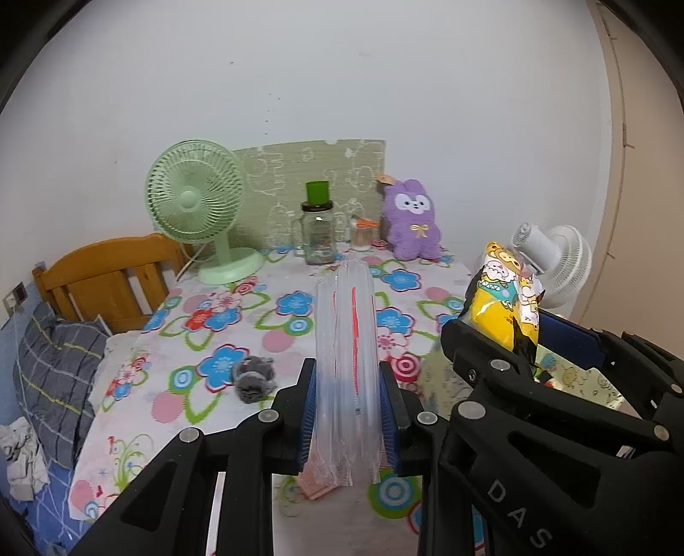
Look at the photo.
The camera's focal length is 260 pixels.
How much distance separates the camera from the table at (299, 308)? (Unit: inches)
18.2 in

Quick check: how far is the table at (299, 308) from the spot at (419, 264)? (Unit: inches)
11.8 in

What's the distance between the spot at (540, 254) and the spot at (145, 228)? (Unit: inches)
46.3 in

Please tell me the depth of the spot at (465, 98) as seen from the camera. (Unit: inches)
20.5 in

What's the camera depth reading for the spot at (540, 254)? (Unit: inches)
24.1 in

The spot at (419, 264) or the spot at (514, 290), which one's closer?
The spot at (514, 290)

